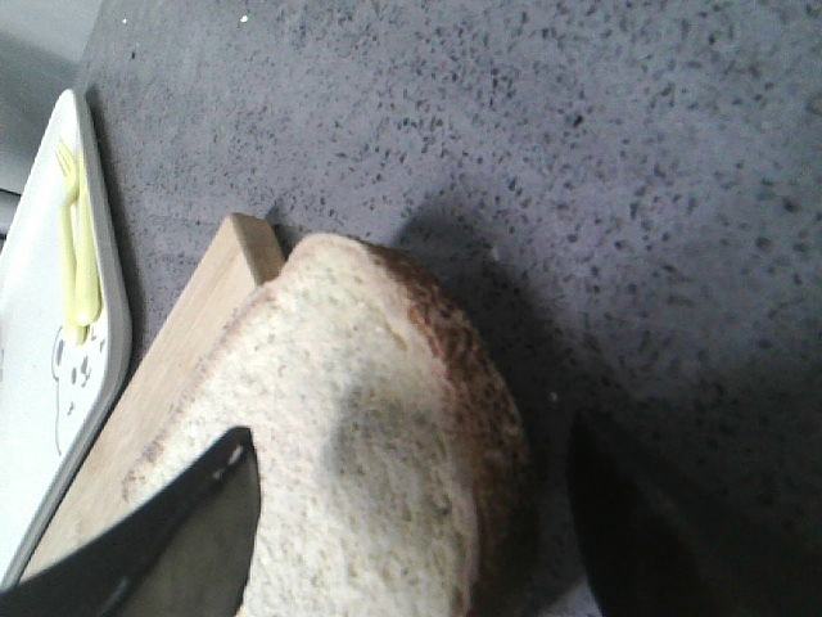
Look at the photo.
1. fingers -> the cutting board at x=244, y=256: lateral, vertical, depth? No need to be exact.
left: 2 inches, up: 0 inches, forward: 4 inches
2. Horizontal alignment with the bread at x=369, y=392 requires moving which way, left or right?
left
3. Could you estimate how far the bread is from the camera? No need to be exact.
5 inches
